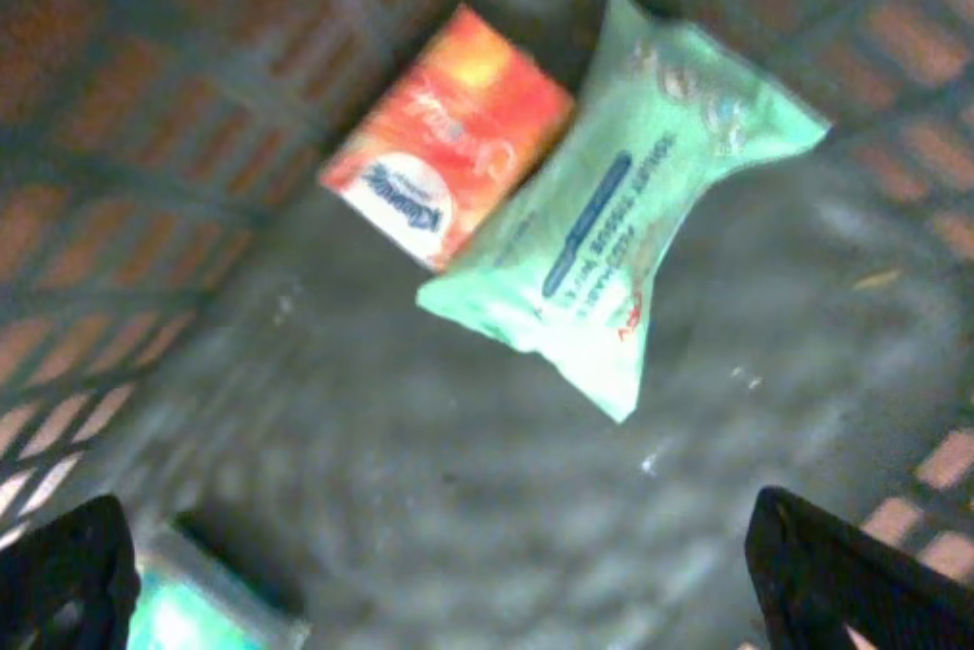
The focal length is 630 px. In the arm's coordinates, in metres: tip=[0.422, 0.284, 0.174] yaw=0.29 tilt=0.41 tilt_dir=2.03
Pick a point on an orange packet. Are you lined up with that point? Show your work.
Orange packet: at (435, 158)
Spot straight below the gripper: (469, 373)
Error right in the picture ≈ -0.011 m
Error up in the picture ≈ 0.077 m
Picture right, in the arm's axes = (cos(yaw), sin(yaw)) = (cos(0.29), sin(0.29)) = (0.958, 0.286)
Picture up, in the arm's axes = (-sin(yaw), cos(yaw)) = (-0.286, 0.958)
Move = error right × picture right + error up × picture up = -0.011 × (0.958, 0.286) + 0.077 × (-0.286, 0.958) = (-0.033, 0.071) m
Target = tip + move = (0.422, 0.284) + (-0.033, 0.071) = (0.389, 0.355) m
Length of the move = √((-0.033)² + 0.071²) = 0.078 m
Lined up (within 0.02 m)? 0.078 ≥ 0.02, so no
